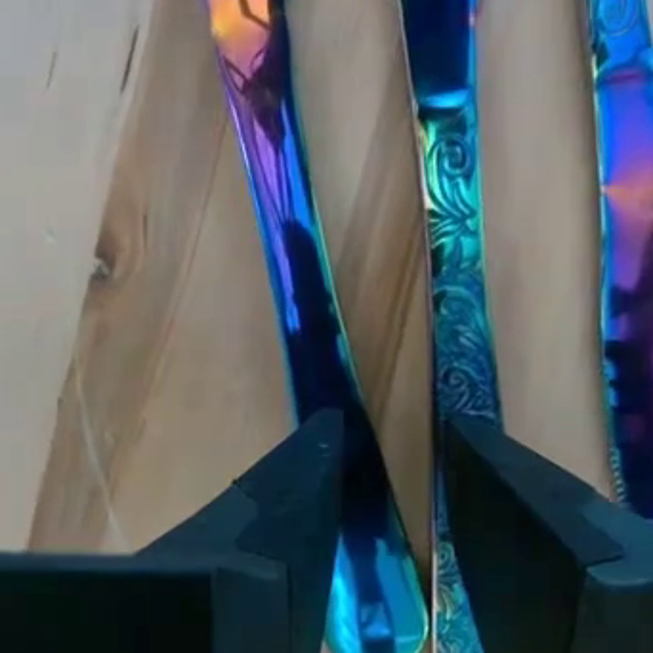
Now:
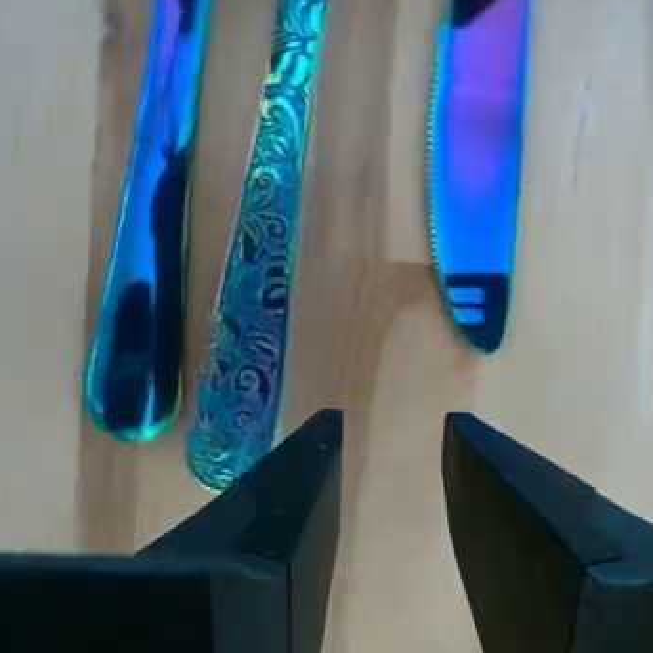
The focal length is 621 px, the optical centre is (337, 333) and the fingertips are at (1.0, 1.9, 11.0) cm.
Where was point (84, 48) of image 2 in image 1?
[73, 279]
